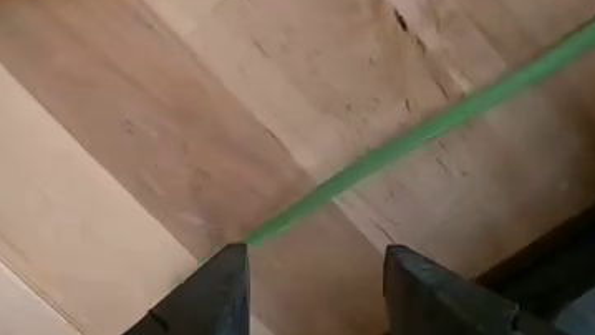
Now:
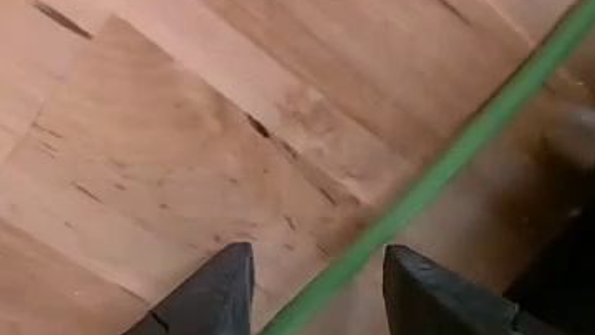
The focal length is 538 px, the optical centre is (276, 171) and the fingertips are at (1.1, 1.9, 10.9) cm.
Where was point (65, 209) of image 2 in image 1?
[242, 58]
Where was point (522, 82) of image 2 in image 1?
out of view
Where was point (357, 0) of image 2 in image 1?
out of view
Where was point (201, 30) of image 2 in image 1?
out of view
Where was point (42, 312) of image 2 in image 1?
[207, 135]
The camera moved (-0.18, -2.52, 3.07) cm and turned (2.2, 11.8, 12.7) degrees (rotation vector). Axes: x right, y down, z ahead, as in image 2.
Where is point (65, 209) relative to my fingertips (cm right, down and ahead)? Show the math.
Same point in image 1: (242, 58)
Lens distortion: small
Without the rotation = (242, 58) rotated by (-2.2, -11.8, -12.7) degrees = (106, 98)
Parallax in y = 98 - 209 = -111 px
Pixels from centre = 98 - 171 = -73 px
Depth = (focal length * move down - pixels from centre * move ahead) / parallax = (538 * (-2.52) - (-73) * 3.07) / (-111) = (-1355.76 - (-224.11)) / (-111) = -1131.65 / (-111) = 10.2 cm
Right of the camera = (x - centre x) * depth / focal length = (65 - 276) * 10.2 / 538 = -4.0 cm
Down from the camera = (y - centre y) * depth / focal length = (209 - 171) * 10.2 / 538 = 0.7 cm
Offset = (right, down, depth) - fingertips = (-4.0, 0.7, 10.2) - (1.1, 1.9, 10.9) = (-5.1, -1.2, -0.7) cm
Is that point where the fingertips would close? no
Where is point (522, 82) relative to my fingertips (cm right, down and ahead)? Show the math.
Same point in image 1: out of view, so can't triangulate
Estimated depth ~ 10.4 cm
Right of the camera = (x - centre x) * depth / focal length = (522 - 276) * 10.4 / 538 = 4.8 cm
Down from the camera = (y - centre y) * depth / focal length = (82 - 171) * 10.4 / 538 = -1.7 cm
Offset = (right, down, depth) - fingertips = (4.8, -1.7, 10.4) - (1.1, 1.9, 10.9) = (3.7, -3.6, -0.5) cm
Is that point where the fingertips would close? no
